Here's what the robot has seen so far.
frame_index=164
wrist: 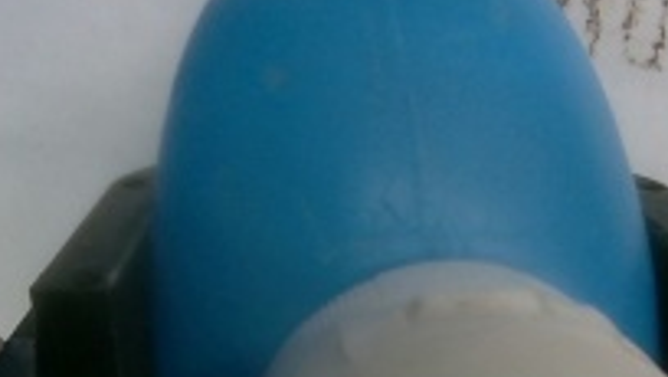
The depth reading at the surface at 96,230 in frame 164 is nine centimetres.
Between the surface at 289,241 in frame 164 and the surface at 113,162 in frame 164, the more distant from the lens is the surface at 113,162 in frame 164.
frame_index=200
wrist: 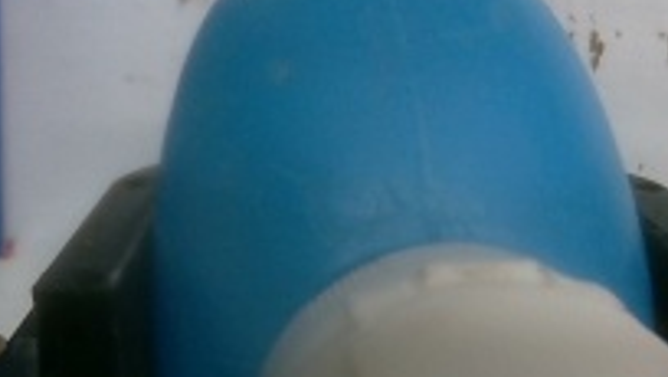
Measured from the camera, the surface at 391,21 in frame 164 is nine centimetres away.
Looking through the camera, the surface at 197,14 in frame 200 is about thirty centimetres away.
